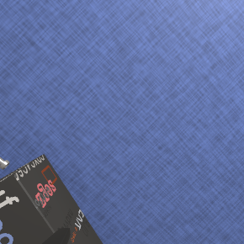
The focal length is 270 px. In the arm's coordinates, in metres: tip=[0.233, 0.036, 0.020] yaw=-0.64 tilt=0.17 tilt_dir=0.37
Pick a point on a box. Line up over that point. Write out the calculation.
Box: pixel (14, 231)
Spot straight below the gripper: (141, 174)
Error right in the image ≈ -0.081 m
Error up in the image ≈ -0.013 m
Image right, in the arm's axes = (cos(yaw), sin(yaw)) = (cos(-0.64), sin(-0.64)) = (0.802, -0.597)
Image up, in the arm's axes = (-sin(yaw), cos(yaw)) = (0.597, 0.802)
Move = error right · image right + error up · image up = -0.081 · (0.802, -0.597) + (-0.013) · (0.597, 0.802) = (-0.073, 0.038) m
Target = tip + move = (0.233, 0.036) + (-0.073, 0.038) = (0.160, 0.074) m
Distance to move = √((-0.073)² + 0.038²) = 0.082 m
Lined up before the move (within 0.02 m)? 0.082 ≥ 0.02, so no
